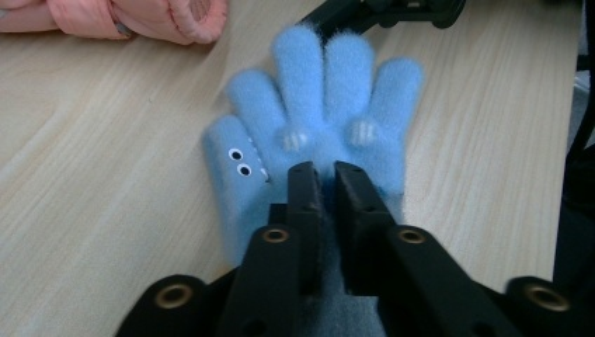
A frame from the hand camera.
Input: Distance of the spot at pixel <35, 97> relative to the fluffy blue glove near <316, 127>?
Output: approx. 4.8 inches
Input: In this picture, how far from the camera is the spot at pixel <396, 270>?
Output: approx. 2.5 inches
Input: which one is more distant the spot at pixel <35, 97> or the fluffy blue glove near <316, 127>
Output: the spot at pixel <35, 97>
Input: Report the depth value at the spot at pixel <134, 38>.
Output: approx. 5.7 inches
Input: If you measured straight from the spot at pixel <134, 38> to the spot at pixel <396, 270> with a ruler, what would you get?
Output: approx. 6.0 inches
